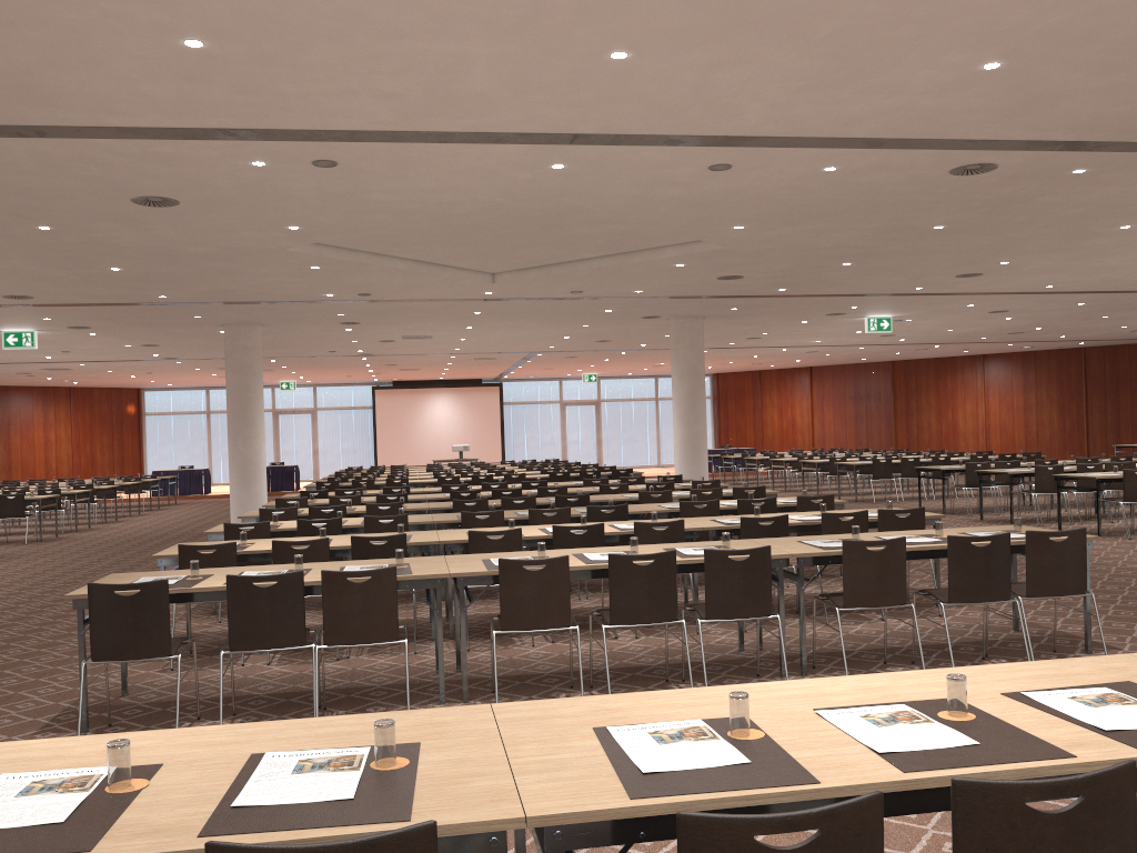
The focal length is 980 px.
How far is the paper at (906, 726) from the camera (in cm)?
274.3
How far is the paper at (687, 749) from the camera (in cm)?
265.8
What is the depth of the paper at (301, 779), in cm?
251.8
